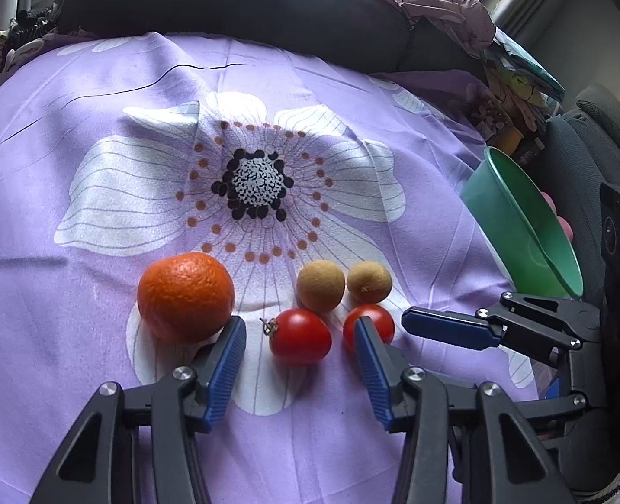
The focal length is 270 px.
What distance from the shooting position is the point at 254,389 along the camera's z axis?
10.9 cm

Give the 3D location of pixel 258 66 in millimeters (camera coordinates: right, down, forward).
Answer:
(-64, -241, 277)

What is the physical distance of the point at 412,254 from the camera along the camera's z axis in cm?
18.5

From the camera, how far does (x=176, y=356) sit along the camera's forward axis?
0.316 ft

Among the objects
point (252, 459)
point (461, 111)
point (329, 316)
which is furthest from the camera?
point (461, 111)

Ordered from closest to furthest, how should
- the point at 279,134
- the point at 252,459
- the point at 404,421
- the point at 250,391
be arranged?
the point at 404,421
the point at 252,459
the point at 250,391
the point at 279,134

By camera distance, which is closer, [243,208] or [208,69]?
[243,208]

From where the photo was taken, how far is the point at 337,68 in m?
0.385

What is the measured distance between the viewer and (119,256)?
98mm

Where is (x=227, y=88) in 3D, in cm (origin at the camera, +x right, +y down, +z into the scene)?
(-8.1, -16.4, 22.0)

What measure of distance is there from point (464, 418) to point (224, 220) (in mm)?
148

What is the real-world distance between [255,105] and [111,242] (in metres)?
0.164

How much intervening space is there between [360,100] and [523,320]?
33.4 cm

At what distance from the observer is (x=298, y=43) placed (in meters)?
0.388

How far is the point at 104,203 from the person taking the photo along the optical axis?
0.100m

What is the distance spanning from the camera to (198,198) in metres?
0.141

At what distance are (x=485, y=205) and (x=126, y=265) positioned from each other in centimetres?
27.6

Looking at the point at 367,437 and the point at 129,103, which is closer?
the point at 367,437

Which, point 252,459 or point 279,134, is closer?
point 252,459

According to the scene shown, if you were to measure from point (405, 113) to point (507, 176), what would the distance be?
0.613ft

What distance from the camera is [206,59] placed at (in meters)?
0.254

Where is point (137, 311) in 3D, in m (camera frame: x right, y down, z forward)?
(-0.074, 0.026, 0.095)

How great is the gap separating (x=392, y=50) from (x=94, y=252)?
0.627m
